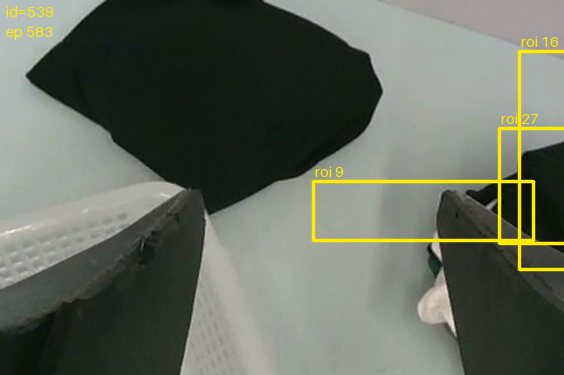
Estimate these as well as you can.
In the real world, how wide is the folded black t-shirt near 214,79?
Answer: ~26.4 cm.
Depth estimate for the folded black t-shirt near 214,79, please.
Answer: ~51.2 cm.
